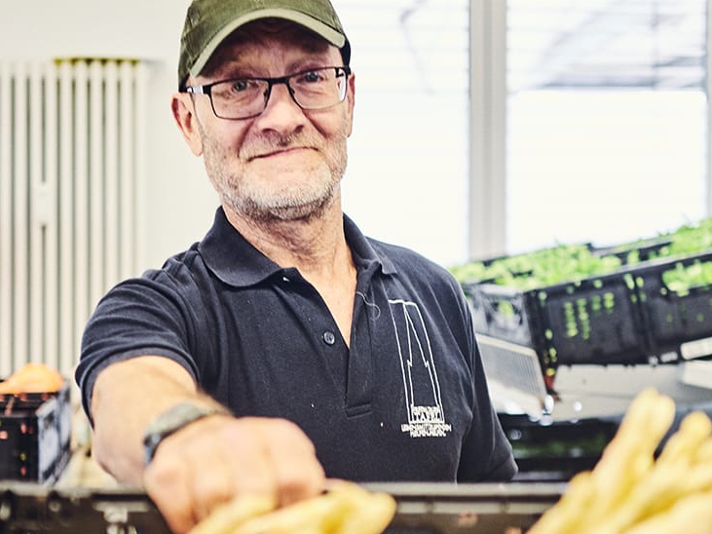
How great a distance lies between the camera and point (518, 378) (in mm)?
3027

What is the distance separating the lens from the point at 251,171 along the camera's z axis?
1725 mm

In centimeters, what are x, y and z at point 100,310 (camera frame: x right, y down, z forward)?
(-35, 6, 150)

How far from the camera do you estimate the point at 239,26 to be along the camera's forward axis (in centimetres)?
162

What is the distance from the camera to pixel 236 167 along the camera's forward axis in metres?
1.74

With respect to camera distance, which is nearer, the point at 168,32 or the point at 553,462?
the point at 553,462

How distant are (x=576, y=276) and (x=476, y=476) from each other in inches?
54.6

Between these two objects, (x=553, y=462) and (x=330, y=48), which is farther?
(x=553, y=462)

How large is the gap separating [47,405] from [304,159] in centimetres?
145

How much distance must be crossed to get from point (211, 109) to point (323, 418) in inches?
19.9

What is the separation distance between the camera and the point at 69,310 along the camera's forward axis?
16.3 feet

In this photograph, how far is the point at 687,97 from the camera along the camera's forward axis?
5488 mm

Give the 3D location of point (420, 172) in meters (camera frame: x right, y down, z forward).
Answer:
(0.30, -0.44, 5.32)

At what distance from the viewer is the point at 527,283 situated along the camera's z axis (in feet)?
10.3

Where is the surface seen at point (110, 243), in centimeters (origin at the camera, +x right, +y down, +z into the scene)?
(-110, -11, 494)

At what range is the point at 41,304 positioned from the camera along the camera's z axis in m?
4.96

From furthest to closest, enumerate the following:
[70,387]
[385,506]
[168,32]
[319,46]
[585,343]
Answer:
[168,32]
[70,387]
[585,343]
[319,46]
[385,506]

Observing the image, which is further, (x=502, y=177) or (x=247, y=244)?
(x=502, y=177)

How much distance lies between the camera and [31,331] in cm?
498

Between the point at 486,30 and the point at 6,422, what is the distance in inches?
133

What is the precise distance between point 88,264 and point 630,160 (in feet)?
8.57

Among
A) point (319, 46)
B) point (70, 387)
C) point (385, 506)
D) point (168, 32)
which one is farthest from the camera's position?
point (168, 32)

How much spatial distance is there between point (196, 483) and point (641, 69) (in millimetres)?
5038
